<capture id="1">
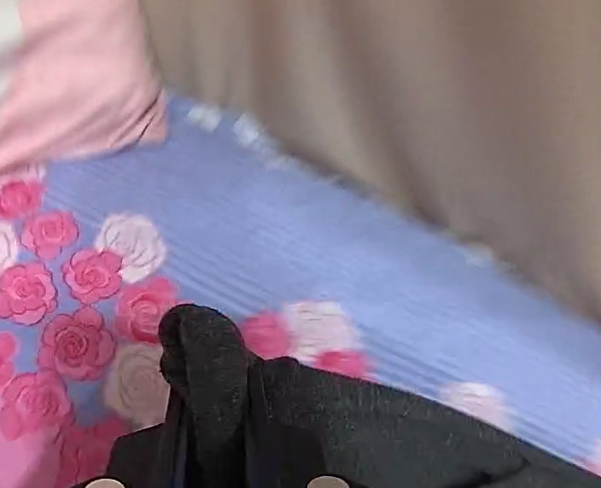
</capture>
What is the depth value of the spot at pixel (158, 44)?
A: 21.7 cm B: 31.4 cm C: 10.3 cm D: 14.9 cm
B
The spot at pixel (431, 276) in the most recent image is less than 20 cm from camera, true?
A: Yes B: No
B
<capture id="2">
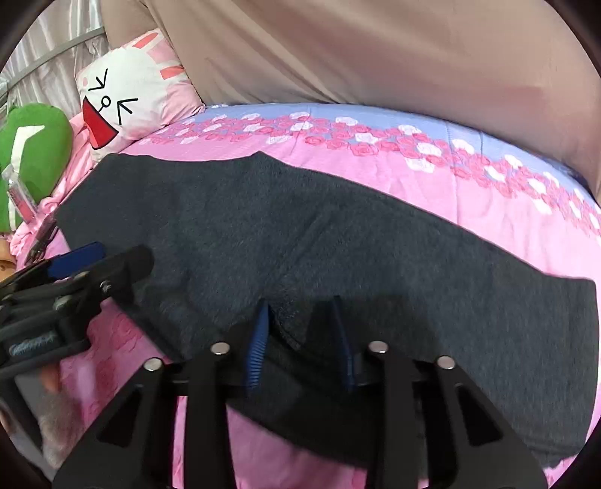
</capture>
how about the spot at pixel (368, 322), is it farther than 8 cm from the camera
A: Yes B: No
A
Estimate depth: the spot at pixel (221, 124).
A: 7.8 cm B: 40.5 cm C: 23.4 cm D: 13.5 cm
B
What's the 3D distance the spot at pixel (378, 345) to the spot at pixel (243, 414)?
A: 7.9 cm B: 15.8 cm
A
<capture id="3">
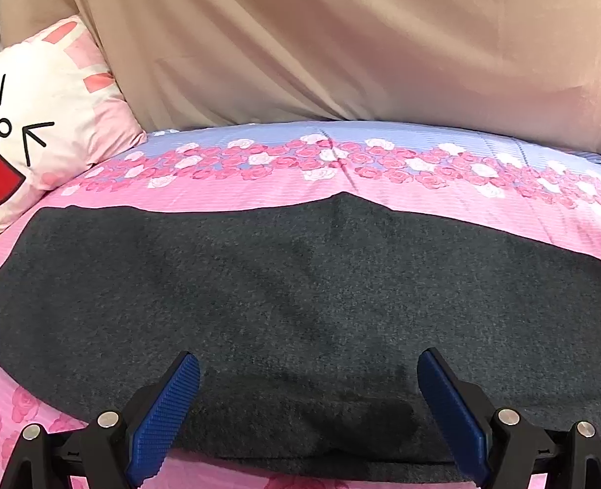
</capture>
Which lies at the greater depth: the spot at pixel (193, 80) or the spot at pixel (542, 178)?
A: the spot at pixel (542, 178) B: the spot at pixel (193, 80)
B
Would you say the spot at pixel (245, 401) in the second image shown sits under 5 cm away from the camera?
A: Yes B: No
B
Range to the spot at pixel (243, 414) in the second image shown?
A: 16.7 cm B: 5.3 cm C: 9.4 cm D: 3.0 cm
C
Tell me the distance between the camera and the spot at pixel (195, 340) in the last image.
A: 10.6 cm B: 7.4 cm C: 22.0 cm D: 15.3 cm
D
